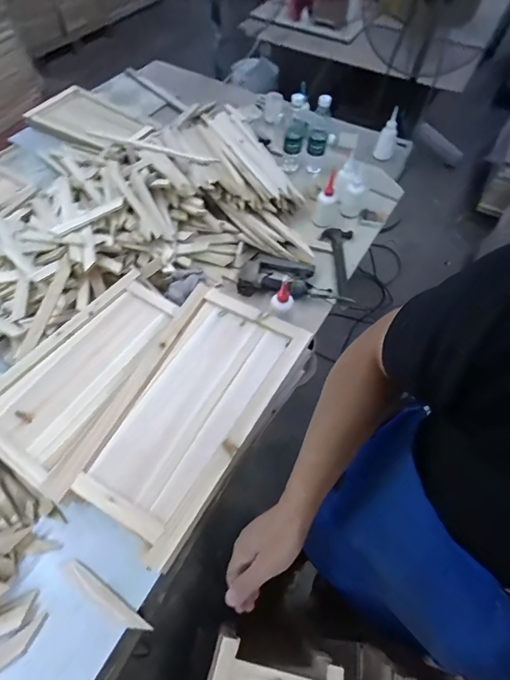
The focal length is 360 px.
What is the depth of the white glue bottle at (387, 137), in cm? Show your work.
Edge pixels: (398, 107), (378, 160)
True size ≈ 19.7 cm
Size in the image = sqrt((398 - 378)^2 + (160 - 107)^2) = 57 px
Distance = focal length * true size / size in the image = 360 * 19.7 / 57 = 124.4 cm
